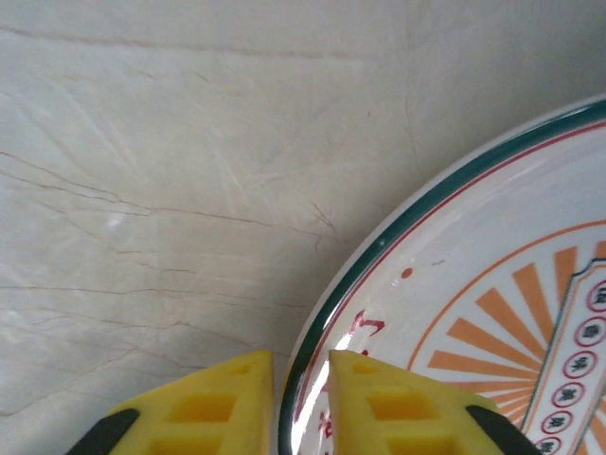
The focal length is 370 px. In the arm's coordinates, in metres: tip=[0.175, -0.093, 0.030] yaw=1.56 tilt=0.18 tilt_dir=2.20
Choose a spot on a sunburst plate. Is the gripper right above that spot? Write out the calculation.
Sunburst plate: pixel (492, 312)
Where the gripper would land: (296, 351)
Gap right in the picture ≈ 0.059 m
Gap up in the picture ≈ 0.004 m
Picture right, in the arm's axes = (cos(yaw), sin(yaw)) = (cos(1.56), sin(1.56)) = (0.011, 1.000)
Picture up, in the arm's axes = (-sin(yaw), cos(yaw)) = (-1.000, 0.011)
Move = gap right · picture right + gap up · picture up = 0.059 · (0.011, 1.000) + 0.004 · (-1.000, 0.011) = (-0.003, 0.059) m
New position = tip + move = (0.175, -0.093) + (-0.003, 0.059) = (0.172, -0.034) m
Length of the move = √((-0.003)² + 0.059²) = 0.059 m
Lined up (within 0.02 m)? 0.059 ≥ 0.02, so no
